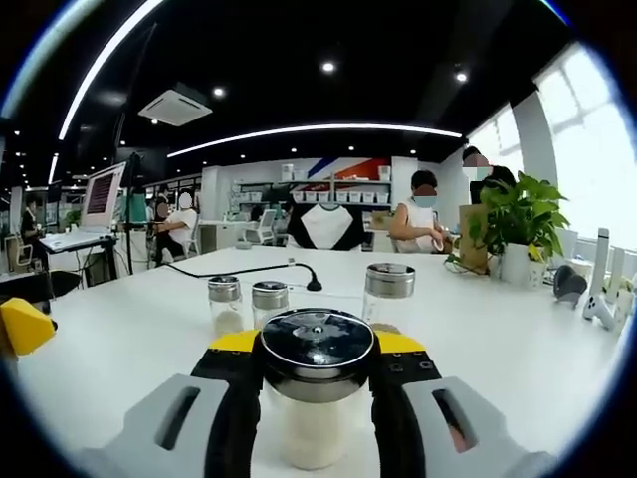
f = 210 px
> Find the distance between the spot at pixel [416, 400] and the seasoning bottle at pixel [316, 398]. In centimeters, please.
4.7 centimeters
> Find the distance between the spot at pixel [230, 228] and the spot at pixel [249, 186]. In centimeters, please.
250.1 centimeters
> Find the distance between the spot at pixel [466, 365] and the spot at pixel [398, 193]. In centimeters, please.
488.4 centimeters
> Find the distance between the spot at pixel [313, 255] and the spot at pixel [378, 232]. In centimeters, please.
193.0 centimeters
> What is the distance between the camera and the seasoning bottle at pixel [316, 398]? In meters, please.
0.072 meters
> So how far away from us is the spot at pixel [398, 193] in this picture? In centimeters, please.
458.4 centimeters
